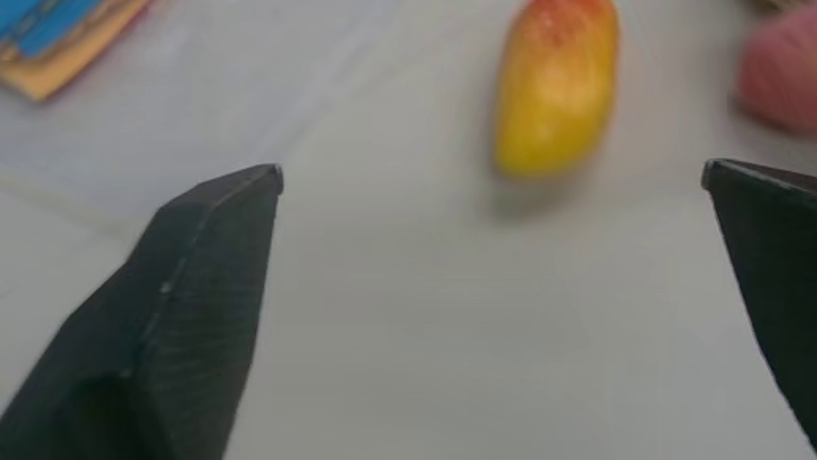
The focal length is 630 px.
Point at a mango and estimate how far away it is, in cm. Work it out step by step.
Pixel: (561, 48)
Edge pixels: (500, 76), (615, 86)
Span in pixels = √((615 - 500)² + (86 - 76)²) = 115 px
Physical span ≈ 4.9 cm
Distance = focal length · physical span / span in pixels = 630 · 4.9 / 115 = 26.8 cm
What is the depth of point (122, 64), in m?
0.379
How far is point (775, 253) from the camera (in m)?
0.082
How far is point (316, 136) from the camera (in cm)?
31.4
